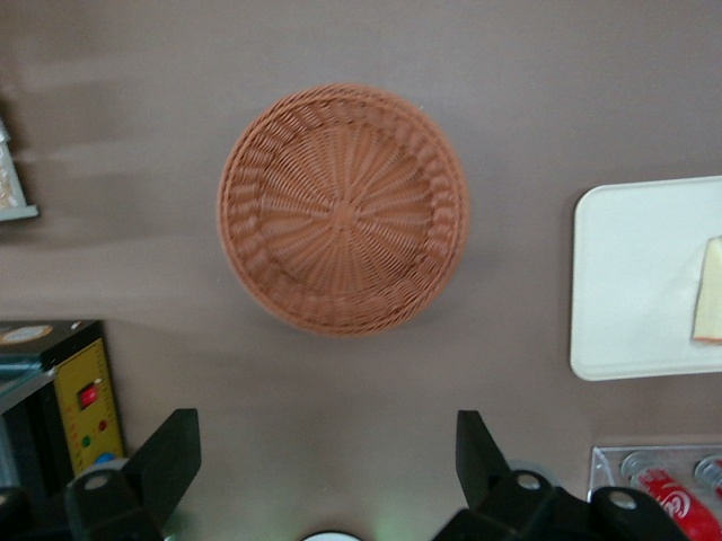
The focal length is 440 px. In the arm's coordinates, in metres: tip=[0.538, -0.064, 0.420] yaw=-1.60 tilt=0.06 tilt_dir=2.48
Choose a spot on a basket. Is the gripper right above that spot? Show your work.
Basket: at (344, 197)
Spot straight below the gripper: (363, 250)
Error right in the picture ≈ -0.023 m
Error up in the picture ≈ 0.066 m
Picture right, in the arm's axes = (cos(yaw), sin(yaw)) = (cos(-1.60), sin(-1.60)) = (-0.029, -1.000)
Picture up, in the arm's axes = (-sin(yaw), cos(yaw)) = (1.000, -0.029)
Move = error right × picture right + error up × picture up = -0.023 × (-0.029, -1.000) + 0.066 × (1.000, -0.029) = (0.067, 0.021) m
Goal = tip + move = (0.538, -0.064) + (0.067, 0.021) = (0.605, -0.043) m
Distance to move = √(0.067² + 0.021²) = 0.070 m
Lined up (within 0.02 m)? 0.070 ≥ 0.02, so no
